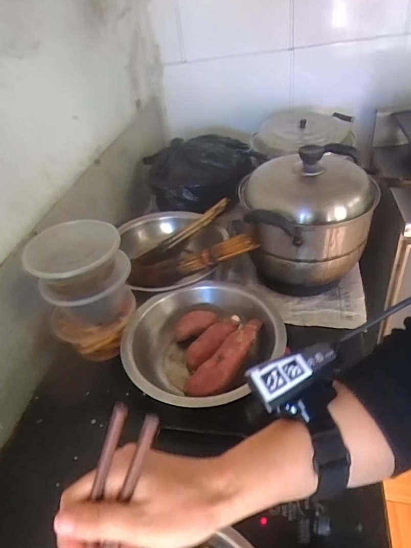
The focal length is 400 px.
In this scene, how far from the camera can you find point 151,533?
0.808ft

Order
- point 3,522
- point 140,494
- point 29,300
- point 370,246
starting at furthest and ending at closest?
point 370,246 → point 29,300 → point 3,522 → point 140,494

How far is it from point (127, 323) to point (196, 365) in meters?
0.139

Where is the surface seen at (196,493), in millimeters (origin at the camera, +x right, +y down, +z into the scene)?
(-6, 143, 261)

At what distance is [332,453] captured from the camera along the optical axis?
28.5cm

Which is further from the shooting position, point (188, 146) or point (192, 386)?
point (188, 146)

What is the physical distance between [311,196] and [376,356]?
1.347 feet

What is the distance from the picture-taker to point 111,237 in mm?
627

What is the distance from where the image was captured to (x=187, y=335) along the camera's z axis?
2.317 feet

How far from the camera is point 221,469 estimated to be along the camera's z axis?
28.0cm

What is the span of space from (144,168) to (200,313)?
514 mm

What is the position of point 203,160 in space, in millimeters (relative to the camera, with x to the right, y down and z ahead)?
(-5, -267, 943)

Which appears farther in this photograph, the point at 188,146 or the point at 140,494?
the point at 188,146

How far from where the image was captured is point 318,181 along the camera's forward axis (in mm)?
688

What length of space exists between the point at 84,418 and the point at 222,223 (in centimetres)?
57.0

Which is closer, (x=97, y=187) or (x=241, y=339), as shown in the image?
(x=241, y=339)

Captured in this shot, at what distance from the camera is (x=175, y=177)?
938 millimetres

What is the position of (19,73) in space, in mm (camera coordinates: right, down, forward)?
(-283, -306, 610)

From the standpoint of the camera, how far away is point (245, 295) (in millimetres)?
715

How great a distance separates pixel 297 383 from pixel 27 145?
562 mm

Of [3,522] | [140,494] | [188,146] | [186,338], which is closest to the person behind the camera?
[140,494]

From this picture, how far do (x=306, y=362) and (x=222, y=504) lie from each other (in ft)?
0.367

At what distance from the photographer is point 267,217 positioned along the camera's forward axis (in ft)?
2.090
